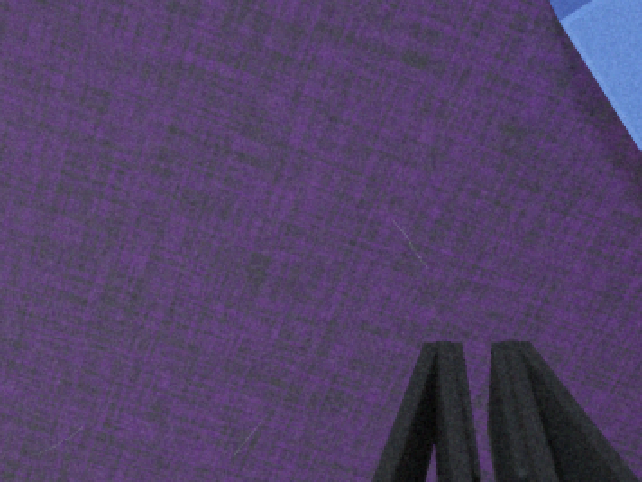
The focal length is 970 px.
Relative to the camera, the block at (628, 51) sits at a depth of 20.3 centimeters.
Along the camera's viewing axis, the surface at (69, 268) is 27.0 centimeters out.
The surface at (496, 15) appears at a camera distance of 22.6 centimeters.
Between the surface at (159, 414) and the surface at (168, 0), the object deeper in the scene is the surface at (159, 414).
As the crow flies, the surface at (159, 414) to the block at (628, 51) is 17.1 centimeters.
